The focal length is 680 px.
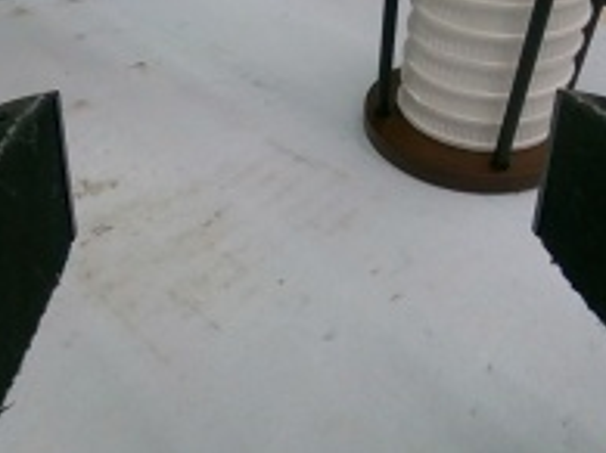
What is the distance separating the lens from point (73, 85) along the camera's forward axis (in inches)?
14.88

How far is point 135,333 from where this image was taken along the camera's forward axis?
0.249 m

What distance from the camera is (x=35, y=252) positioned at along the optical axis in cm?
9.0

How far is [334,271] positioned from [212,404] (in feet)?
0.246

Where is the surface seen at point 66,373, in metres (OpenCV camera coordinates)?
(-0.083, 0.051, 0.235)

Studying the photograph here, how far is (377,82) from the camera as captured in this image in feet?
1.185

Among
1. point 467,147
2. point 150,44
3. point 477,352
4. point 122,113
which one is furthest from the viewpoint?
point 150,44

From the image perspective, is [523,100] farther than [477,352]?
Yes

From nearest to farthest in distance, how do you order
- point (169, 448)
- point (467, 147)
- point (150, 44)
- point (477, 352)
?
1. point (169, 448)
2. point (477, 352)
3. point (467, 147)
4. point (150, 44)

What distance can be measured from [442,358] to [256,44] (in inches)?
9.70

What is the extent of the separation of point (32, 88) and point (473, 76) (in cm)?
24.5

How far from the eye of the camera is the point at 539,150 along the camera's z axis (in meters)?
0.317

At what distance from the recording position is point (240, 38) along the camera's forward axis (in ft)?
1.388

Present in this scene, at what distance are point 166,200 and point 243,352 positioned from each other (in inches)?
3.61

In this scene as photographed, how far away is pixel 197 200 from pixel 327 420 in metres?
0.122

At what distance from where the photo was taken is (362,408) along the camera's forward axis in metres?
0.230

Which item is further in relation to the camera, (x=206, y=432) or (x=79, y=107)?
(x=79, y=107)

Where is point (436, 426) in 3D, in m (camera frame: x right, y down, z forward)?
(0.042, 0.064, 0.226)

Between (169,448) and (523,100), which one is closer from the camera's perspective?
(169,448)

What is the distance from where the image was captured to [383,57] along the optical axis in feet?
1.041

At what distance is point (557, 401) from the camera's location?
234 mm

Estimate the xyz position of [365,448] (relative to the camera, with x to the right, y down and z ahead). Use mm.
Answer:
(19, 69, 220)
